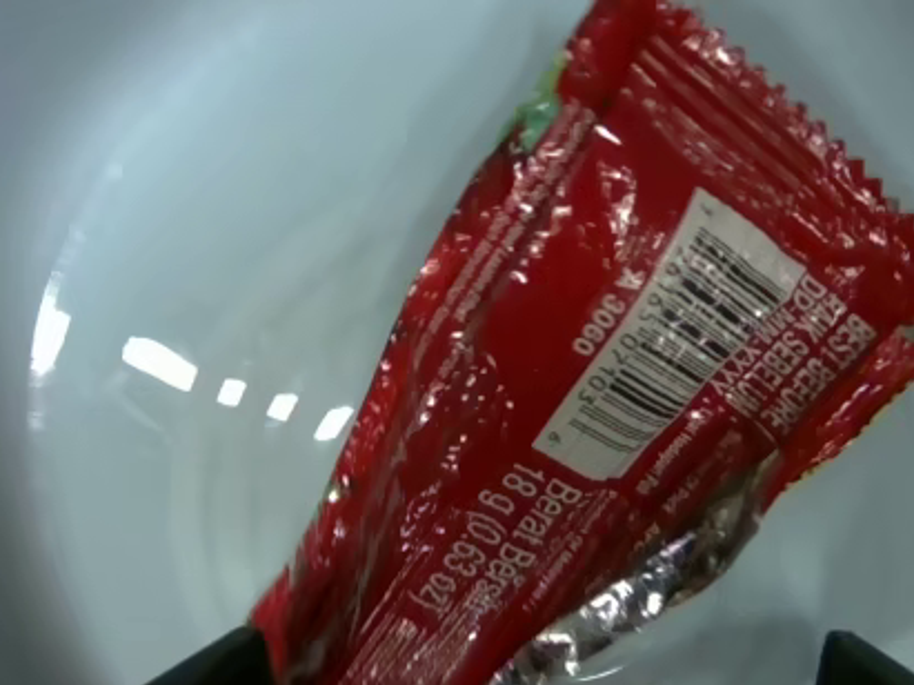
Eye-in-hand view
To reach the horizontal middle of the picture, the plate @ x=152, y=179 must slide right.
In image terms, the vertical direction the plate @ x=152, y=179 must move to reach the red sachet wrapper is down.
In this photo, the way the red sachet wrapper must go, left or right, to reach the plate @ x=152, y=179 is left.
